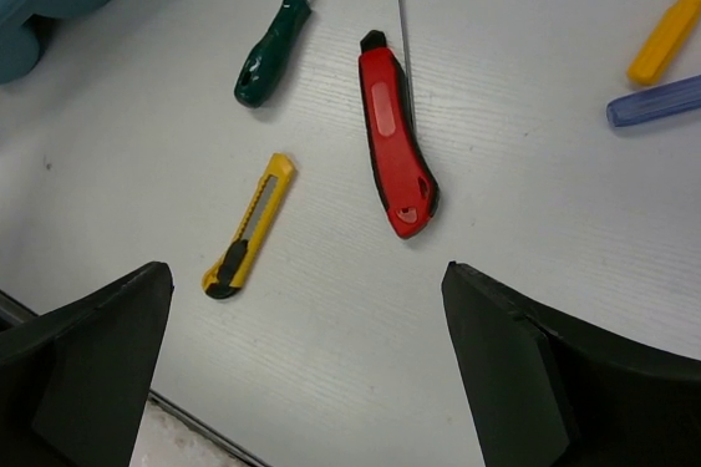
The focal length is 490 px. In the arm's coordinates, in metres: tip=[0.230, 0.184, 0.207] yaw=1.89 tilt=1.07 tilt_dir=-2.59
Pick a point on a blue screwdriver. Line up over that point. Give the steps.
Blue screwdriver: pixel (658, 101)
Going straight down, the gripper lands at: (424, 280)
Gap right in the image ~ 0.142 m
Gap up in the image ~ 0.103 m
Image right, in the arm's axes = (cos(yaw), sin(yaw)) = (cos(1.89), sin(1.89)) = (-0.314, 0.949)
Image up, in the arm's axes = (-sin(yaw), cos(yaw)) = (-0.949, -0.314)
Move = gap right * image right + gap up * image up = 0.142 * (-0.314, 0.949) + 0.103 * (-0.949, -0.314) = (-0.142, 0.102) m
Goal = tip + move = (0.230, 0.184) + (-0.142, 0.102) = (0.088, 0.286) m
Distance to move = sqrt((-0.142)**2 + 0.102**2) = 0.175 m
Already lined up (within 0.02 m)? 0.175 >= 0.02, so no
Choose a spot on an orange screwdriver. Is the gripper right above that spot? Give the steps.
Orange screwdriver: pixel (665, 33)
Going straight down, the gripper lands at: (424, 280)
Gap right in the image ~ 0.150 m
Gap up in the image ~ 0.143 m
Image right, in the arm's axes = (cos(yaw), sin(yaw)) = (cos(1.89), sin(1.89)) = (-0.314, 0.949)
Image up, in the arm's axes = (-sin(yaw), cos(yaw)) = (-0.949, -0.314)
Move = gap right * image right + gap up * image up = 0.150 * (-0.314, 0.949) + 0.143 * (-0.949, -0.314) = (-0.183, 0.097) m
Goal = tip + move = (0.230, 0.184) + (-0.183, 0.097) = (0.047, 0.281) m
Distance to move = sqrt((-0.183)**2 + 0.097**2) = 0.207 m
Lined up (within 0.02 m)? 0.207 >= 0.02, so no
